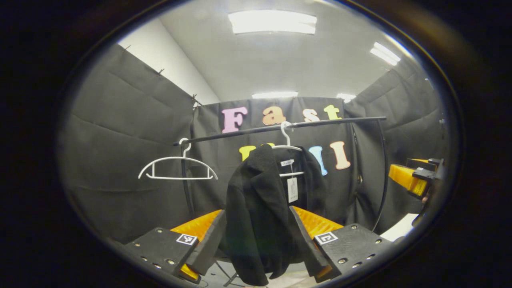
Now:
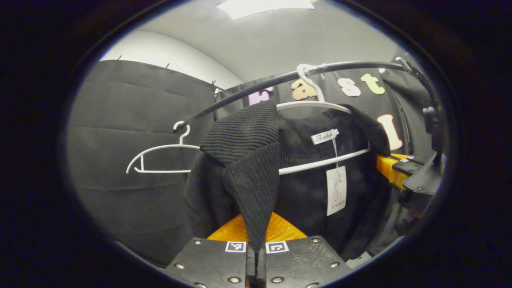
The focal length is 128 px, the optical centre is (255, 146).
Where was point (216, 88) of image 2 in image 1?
[195, 101]
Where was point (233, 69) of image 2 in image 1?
[212, 83]
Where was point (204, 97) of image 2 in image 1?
[185, 110]
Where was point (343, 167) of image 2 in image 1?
[295, 178]
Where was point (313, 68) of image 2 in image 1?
[288, 125]
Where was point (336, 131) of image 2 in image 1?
[292, 160]
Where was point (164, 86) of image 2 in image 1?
[154, 92]
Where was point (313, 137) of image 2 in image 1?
[281, 162]
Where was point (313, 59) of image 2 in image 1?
[289, 85]
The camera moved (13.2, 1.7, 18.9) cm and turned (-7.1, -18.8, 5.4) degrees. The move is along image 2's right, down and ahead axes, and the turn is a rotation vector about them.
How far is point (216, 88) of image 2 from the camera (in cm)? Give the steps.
Match in image 1: (195, 101)
Lens distortion: too large to triangulate
Depth ~ 142.5 cm
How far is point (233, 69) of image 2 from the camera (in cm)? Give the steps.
Match in image 1: (212, 83)
Lens distortion: too large to triangulate
Depth ~ 244.6 cm
